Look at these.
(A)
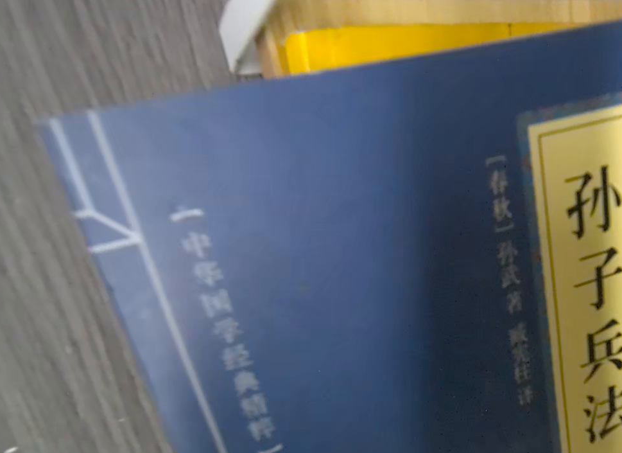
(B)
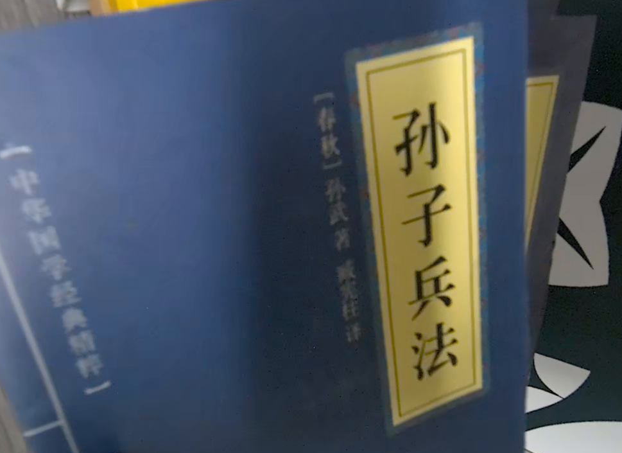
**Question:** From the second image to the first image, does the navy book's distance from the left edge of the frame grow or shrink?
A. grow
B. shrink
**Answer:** A. grow

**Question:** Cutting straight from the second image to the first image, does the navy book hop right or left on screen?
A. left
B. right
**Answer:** B. right

